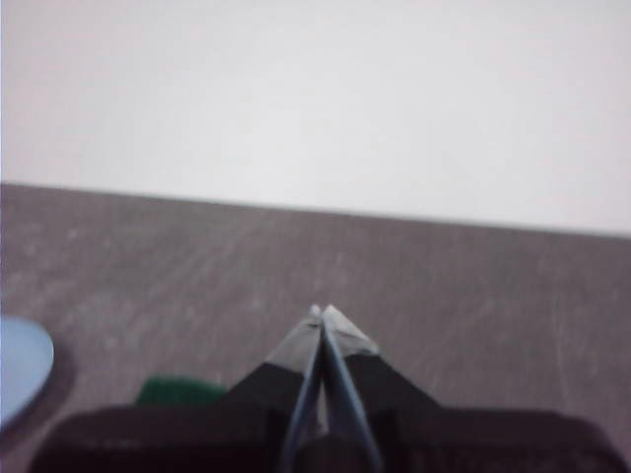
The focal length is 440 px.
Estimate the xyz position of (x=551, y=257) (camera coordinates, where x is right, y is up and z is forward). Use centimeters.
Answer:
(34.1, -3.4, 66.8)

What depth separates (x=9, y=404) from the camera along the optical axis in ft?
1.207

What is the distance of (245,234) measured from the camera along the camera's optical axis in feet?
2.391

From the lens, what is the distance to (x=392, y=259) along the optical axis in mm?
650

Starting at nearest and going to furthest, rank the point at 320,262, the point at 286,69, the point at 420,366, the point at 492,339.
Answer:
the point at 420,366 → the point at 492,339 → the point at 320,262 → the point at 286,69

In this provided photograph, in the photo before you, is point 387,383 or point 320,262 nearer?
point 387,383

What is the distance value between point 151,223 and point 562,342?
24.87 inches

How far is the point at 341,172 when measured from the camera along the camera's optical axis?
797 millimetres

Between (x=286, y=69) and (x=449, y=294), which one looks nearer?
(x=449, y=294)

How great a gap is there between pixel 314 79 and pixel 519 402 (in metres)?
0.567

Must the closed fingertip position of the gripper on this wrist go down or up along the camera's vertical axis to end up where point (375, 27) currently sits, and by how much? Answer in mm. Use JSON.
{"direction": "up", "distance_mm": 353}

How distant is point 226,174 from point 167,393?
0.547 meters

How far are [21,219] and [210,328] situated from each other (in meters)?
0.494

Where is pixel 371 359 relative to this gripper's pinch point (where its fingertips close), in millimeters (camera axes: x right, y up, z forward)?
(10, 2, -24)

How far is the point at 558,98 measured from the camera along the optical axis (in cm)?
68.7

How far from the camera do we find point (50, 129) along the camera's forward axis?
86.1 cm

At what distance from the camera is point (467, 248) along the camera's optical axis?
0.694 m

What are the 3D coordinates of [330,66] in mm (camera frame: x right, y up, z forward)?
(12, 276, 728)

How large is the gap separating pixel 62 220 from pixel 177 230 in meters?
0.208

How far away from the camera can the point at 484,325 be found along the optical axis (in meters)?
0.503

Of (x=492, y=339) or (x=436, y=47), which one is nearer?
(x=492, y=339)

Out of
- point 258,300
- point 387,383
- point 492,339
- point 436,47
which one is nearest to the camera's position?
point 387,383

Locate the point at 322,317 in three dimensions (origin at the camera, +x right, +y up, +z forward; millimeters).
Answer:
(0, -23, 123)

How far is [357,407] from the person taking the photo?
0.082m

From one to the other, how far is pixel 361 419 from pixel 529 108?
0.734m

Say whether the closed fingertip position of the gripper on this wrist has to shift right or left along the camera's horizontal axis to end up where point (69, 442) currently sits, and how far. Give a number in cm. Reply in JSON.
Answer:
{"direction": "left", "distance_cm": 3.1}

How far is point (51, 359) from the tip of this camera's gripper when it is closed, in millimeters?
374
